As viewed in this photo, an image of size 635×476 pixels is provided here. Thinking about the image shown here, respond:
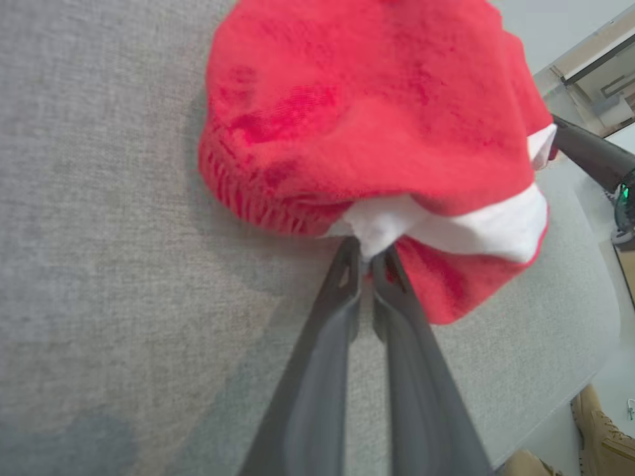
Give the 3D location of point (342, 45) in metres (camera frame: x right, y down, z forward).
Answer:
(0.008, -0.061, 0.100)

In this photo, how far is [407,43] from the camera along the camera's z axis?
95 mm

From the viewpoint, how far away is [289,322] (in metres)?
0.119

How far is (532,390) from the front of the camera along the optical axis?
0.688ft

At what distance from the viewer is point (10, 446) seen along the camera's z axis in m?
0.077

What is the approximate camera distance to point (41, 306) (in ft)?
0.280

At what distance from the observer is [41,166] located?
0.092 m

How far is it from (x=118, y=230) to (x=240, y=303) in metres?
0.042

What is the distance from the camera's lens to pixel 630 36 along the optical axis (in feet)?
9.081

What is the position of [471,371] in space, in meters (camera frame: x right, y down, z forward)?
(0.085, 0.074, 0.171)

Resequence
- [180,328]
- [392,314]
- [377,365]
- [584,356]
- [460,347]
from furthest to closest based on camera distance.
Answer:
[584,356] > [460,347] > [377,365] > [180,328] > [392,314]

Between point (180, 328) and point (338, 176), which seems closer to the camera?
point (338, 176)

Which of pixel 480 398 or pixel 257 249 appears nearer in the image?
pixel 257 249

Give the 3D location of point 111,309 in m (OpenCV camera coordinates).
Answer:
(-0.055, 0.019, 0.093)

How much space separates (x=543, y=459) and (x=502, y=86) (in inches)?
36.39

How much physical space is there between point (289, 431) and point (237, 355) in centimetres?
5.7

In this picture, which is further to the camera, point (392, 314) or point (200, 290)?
point (200, 290)

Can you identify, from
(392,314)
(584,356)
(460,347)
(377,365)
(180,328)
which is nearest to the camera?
(392,314)

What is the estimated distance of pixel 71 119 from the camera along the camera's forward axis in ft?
0.325

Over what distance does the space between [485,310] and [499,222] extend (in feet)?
0.431

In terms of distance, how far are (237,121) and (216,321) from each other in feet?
0.200

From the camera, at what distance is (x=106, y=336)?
0.091 metres

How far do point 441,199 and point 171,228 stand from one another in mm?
81
